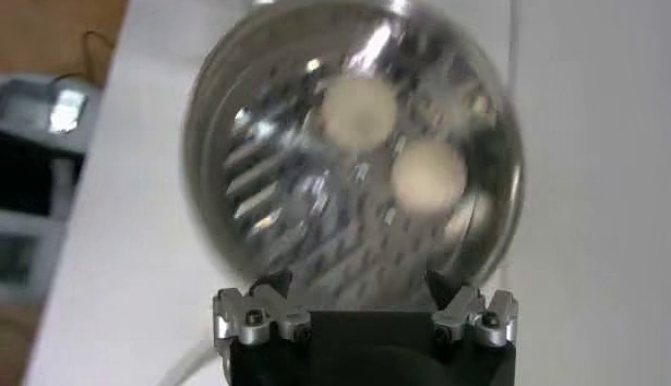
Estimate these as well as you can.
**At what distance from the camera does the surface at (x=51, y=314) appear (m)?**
roughly 0.427 metres

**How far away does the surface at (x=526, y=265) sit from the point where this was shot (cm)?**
roughly 52.9 centimetres

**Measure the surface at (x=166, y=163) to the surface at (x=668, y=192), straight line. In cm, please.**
roughly 80.7 centimetres

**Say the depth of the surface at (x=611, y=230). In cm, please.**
roughly 56.8 centimetres

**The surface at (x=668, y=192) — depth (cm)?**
roughly 59.8 centimetres

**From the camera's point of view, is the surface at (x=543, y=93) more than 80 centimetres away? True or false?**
false

